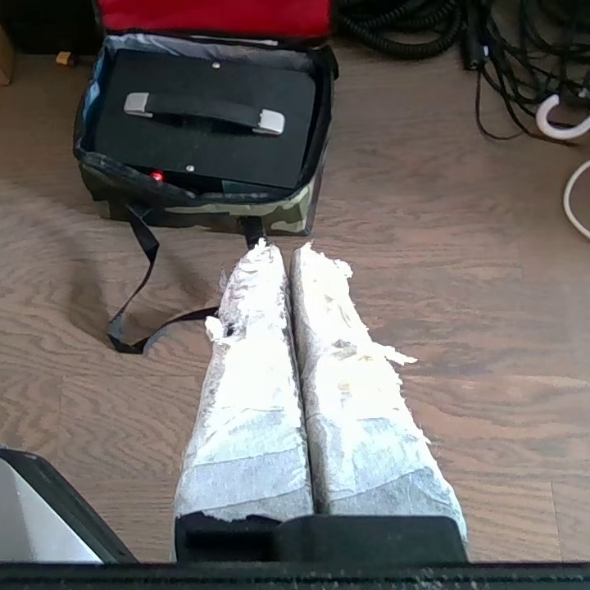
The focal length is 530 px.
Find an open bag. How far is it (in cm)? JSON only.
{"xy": [280, 212], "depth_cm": 62.6}
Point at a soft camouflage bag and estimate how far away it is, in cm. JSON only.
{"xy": [206, 210], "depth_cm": 61.2}
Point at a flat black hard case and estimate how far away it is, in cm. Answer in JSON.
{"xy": [205, 118], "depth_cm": 63.1}
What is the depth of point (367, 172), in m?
0.77
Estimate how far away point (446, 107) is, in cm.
79.8
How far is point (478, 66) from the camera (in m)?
0.81
